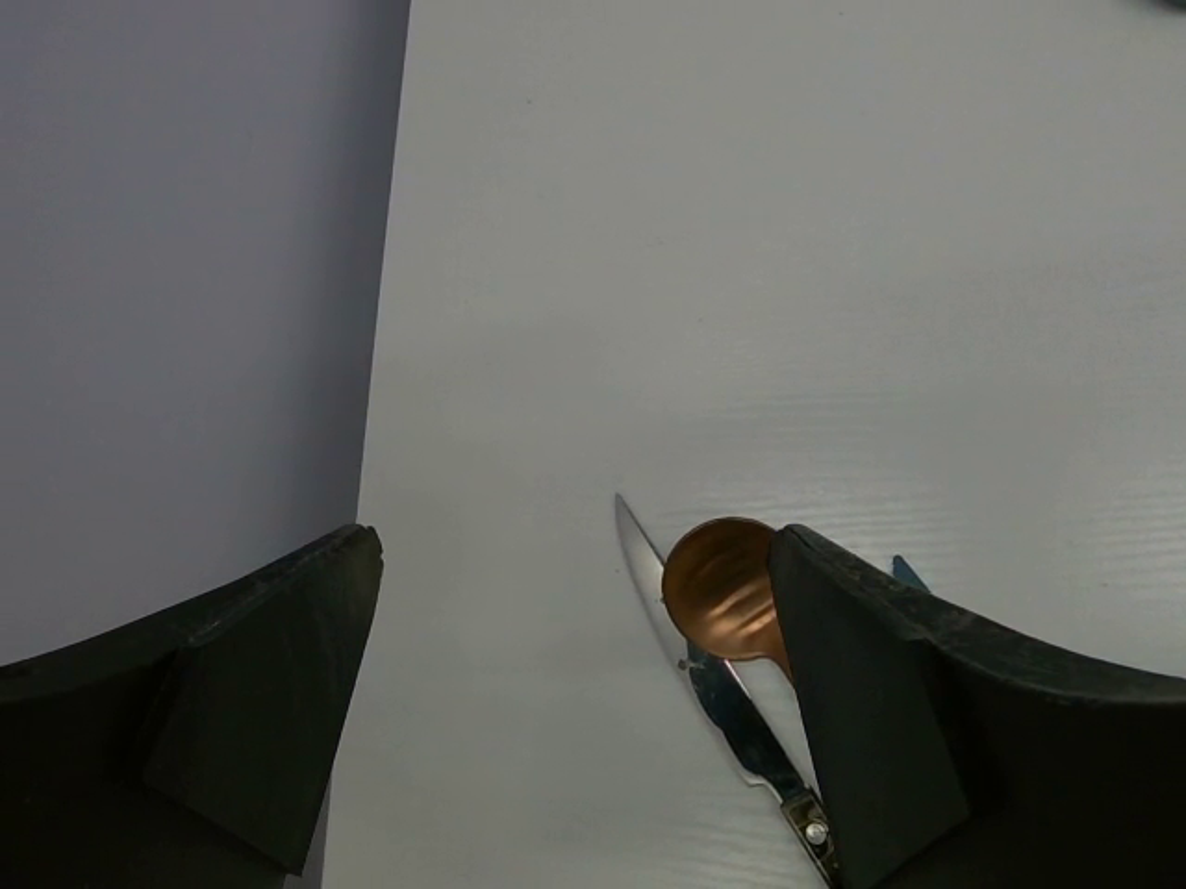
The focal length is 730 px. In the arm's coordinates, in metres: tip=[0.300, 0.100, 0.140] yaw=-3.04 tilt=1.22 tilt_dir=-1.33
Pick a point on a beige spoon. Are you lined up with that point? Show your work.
Beige spoon: at (718, 597)
Where the gripper would land if it went straight down: (693, 587)
Error right in the picture ≈ 0.008 m
Error up in the picture ≈ -0.004 m
Picture right, in the arm's axes = (cos(yaw), sin(yaw)) = (cos(-3.04), sin(-3.04)) = (-0.995, -0.101)
Picture up, in the arm's axes = (-sin(yaw), cos(yaw)) = (0.101, -0.995)
Move = error right × picture right + error up × picture up = 0.008 × (-0.995, -0.101) + (-0.004) × (0.101, -0.995) = (-0.008, 0.003) m
Goal = tip + move = (0.300, 0.100) + (-0.008, 0.003) = (0.292, 0.103) m
Length of the move = √((-0.008)² + 0.003²) = 0.009 m
Lined up (within 0.02 m)? 0.009 < 0.02, so yes
